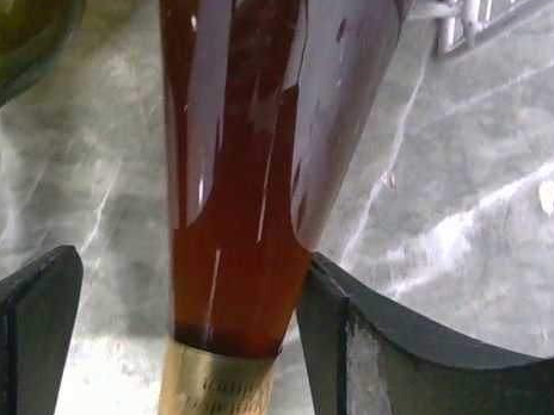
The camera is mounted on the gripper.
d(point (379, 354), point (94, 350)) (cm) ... 11.5
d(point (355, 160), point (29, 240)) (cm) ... 10.9
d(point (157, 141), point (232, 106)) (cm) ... 6.2
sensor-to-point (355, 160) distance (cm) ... 16.7
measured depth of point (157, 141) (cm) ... 16.3
